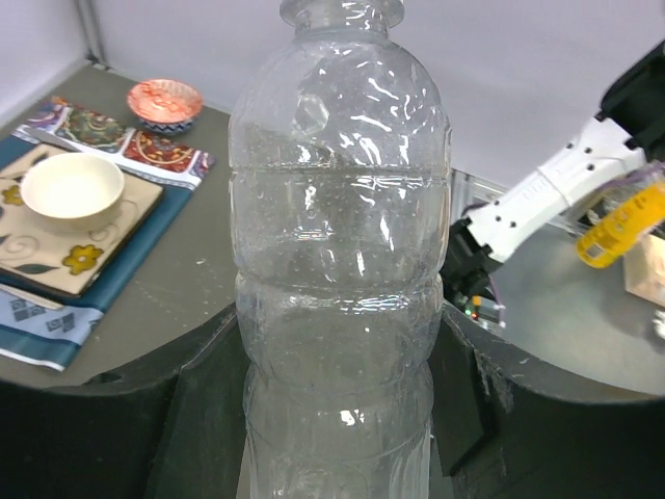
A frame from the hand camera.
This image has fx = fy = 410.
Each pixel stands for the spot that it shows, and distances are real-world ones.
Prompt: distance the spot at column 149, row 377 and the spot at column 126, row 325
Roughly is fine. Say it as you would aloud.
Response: fifty centimetres

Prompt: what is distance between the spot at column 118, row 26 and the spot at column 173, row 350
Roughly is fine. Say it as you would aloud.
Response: ninety centimetres

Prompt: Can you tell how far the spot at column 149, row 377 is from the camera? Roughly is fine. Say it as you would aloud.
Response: eight centimetres

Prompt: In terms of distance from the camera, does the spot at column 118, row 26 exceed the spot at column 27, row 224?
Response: yes

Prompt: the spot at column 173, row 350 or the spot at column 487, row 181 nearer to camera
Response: the spot at column 173, row 350

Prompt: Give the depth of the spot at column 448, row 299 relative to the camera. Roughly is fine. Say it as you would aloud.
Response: fifty-seven centimetres

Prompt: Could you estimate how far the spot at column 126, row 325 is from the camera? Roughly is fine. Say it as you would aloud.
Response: fifty-one centimetres

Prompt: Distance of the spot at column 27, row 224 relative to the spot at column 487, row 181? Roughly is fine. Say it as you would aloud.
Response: seventy-nine centimetres

